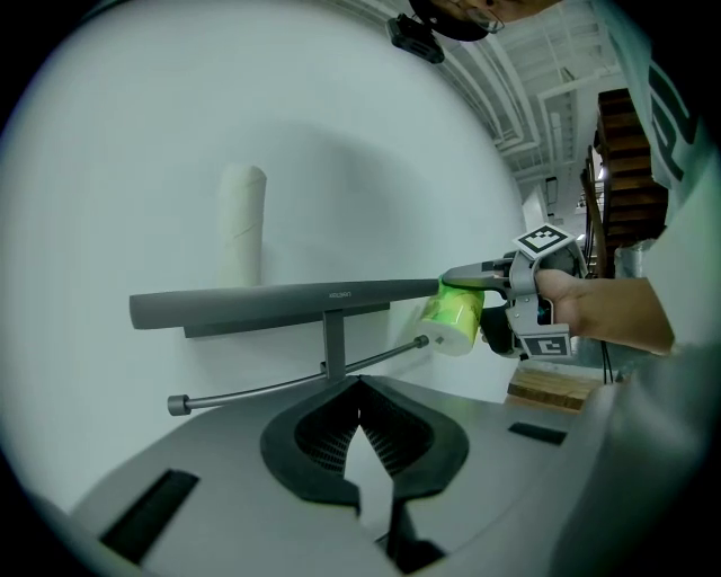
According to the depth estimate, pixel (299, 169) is 197 millimeters from the camera.
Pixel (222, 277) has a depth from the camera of 100 millimeters.
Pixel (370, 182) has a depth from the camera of 263 millimeters.
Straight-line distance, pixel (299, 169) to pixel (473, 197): 639 millimeters.
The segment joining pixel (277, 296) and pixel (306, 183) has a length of 184 millimeters.
